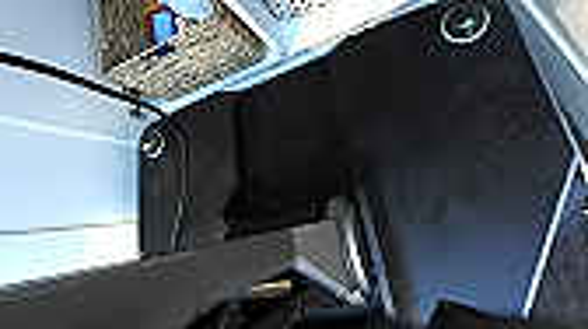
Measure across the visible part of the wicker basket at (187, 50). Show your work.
Physical size ≈ 36.3 cm
Endpoints: (103, 50), (260, 50)
Apparent size = 260 − 103 = 157 px
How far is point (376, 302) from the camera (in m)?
0.377
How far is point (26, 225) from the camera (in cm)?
50.1
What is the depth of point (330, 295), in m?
0.288
